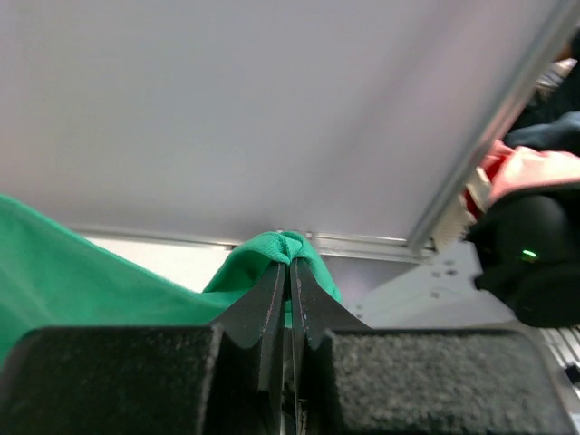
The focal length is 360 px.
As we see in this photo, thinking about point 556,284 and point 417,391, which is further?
point 556,284

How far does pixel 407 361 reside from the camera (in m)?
0.032

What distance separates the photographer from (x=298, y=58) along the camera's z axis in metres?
0.471

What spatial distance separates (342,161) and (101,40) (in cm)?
37.9

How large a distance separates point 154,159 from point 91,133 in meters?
0.096

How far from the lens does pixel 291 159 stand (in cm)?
58.6

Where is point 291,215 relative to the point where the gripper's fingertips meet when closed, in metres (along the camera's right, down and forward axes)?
(0.000, -0.032, 0.530)

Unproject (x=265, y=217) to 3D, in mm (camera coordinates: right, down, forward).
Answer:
(-50, -12, 680)

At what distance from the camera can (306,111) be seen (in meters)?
0.525

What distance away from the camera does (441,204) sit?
65.5cm

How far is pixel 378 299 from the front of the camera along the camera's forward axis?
0.348 m

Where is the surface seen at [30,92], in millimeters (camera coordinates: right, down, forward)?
(-362, -180, 486)

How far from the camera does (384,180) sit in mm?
629

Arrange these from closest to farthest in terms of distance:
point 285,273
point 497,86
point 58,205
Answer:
point 285,273, point 497,86, point 58,205

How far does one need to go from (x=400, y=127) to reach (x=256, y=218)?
30.4 cm

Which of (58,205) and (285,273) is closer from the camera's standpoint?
(285,273)

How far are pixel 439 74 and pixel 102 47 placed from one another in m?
0.451

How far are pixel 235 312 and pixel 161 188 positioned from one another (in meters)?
0.575

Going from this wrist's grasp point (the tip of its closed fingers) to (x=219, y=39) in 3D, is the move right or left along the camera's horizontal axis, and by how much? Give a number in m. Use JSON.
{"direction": "left", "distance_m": 0.090}

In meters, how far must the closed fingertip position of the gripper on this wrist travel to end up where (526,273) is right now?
0.187

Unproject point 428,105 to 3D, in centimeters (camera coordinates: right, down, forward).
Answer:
(20.3, -17.6, 52.8)

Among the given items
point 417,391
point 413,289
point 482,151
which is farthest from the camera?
point 482,151

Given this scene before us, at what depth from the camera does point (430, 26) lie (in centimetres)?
45.1

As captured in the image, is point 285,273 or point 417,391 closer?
point 417,391

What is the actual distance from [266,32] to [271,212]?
0.316 metres

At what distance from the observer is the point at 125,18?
0.426 metres

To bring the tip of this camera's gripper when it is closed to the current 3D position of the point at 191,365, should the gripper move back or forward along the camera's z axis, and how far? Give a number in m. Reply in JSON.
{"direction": "back", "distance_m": 0.116}
